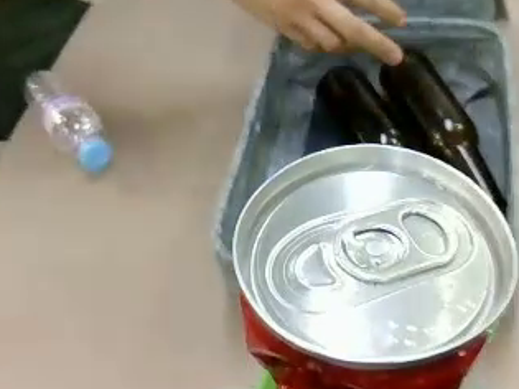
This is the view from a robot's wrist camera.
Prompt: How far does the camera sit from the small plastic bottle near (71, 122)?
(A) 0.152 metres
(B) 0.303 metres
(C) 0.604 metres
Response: (C)

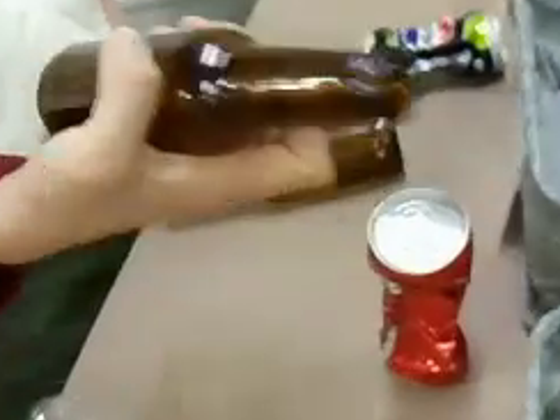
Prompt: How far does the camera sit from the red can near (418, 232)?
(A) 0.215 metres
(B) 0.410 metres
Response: (B)

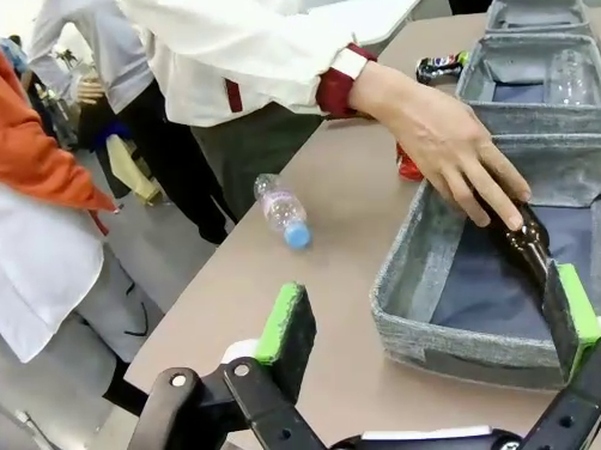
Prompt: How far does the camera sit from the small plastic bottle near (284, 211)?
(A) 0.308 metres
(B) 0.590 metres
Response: (B)

